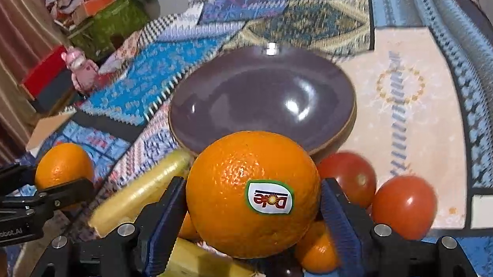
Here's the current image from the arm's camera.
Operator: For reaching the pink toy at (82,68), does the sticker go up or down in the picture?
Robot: up
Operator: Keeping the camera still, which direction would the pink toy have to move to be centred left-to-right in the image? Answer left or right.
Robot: right
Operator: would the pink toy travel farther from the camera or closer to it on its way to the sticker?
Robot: closer
